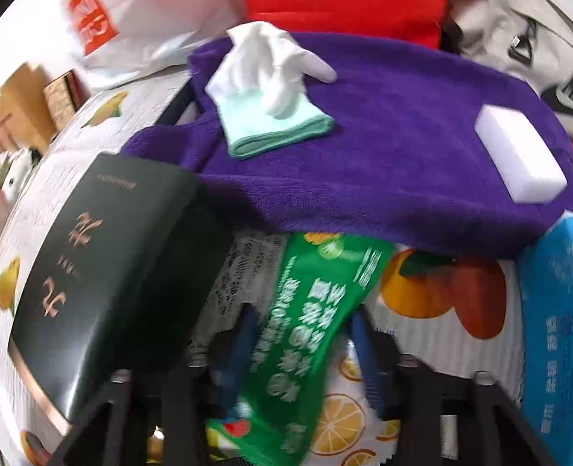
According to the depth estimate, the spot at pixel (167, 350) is 10 cm from the camera.
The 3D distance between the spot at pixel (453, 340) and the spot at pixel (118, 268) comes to 15 cm.
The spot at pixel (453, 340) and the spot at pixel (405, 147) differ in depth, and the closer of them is the spot at pixel (453, 340).
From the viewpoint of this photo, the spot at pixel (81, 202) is 9 cm away.
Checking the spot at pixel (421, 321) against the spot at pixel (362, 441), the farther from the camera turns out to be the spot at pixel (421, 321).
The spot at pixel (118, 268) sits 8 cm from the camera.
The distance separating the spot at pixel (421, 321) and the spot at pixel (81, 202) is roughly 18 cm.
